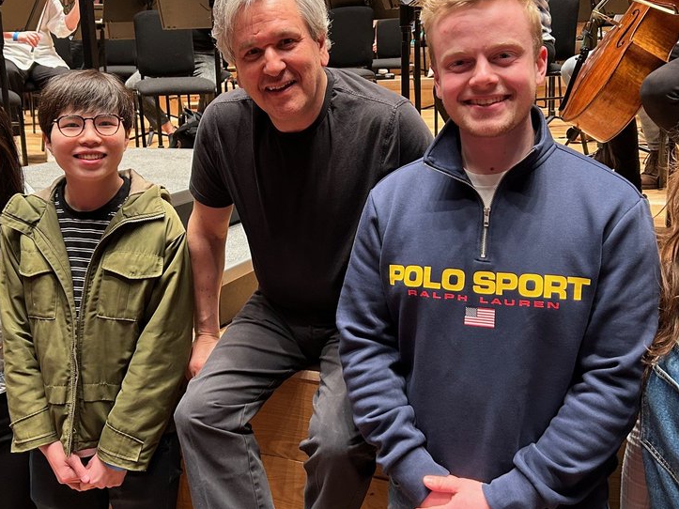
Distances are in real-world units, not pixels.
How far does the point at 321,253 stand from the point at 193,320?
0.35 m

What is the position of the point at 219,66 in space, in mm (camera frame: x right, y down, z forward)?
(-624, -976, 4124)

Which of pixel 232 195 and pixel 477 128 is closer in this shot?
pixel 477 128

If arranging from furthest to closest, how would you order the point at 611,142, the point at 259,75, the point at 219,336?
the point at 611,142 > the point at 219,336 > the point at 259,75

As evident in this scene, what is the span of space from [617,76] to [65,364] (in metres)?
1.59

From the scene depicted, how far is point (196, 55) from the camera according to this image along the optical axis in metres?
4.83

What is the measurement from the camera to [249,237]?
1.50 meters

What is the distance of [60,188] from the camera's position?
158 centimetres

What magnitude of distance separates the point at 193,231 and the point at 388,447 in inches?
24.4

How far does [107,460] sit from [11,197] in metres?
0.55

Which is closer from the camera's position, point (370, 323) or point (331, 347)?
point (370, 323)

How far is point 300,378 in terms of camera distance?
1581mm

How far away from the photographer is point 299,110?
136 cm

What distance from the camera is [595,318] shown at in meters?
1.12

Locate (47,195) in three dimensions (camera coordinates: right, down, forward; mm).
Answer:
(-567, -113, 1547)

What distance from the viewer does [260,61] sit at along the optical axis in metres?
1.32

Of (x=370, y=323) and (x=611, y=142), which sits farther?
(x=611, y=142)

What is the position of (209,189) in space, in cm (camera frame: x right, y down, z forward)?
(-24, -12, 152)

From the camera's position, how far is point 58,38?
17.3ft

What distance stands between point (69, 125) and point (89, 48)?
0.54 m

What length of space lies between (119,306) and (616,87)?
1.46m

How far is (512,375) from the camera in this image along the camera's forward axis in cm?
113

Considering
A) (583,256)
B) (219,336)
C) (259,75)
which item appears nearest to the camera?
(583,256)
